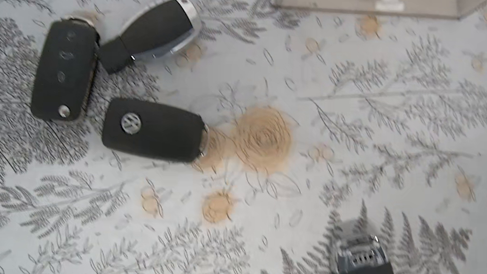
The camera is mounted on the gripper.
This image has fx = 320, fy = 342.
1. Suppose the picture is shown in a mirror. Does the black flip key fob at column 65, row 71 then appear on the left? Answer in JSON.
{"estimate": "no"}
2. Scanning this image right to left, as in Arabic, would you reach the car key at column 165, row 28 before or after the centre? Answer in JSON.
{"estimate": "after"}
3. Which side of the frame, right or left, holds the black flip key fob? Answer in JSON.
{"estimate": "left"}
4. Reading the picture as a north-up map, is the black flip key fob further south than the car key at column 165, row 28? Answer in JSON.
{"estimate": "yes"}
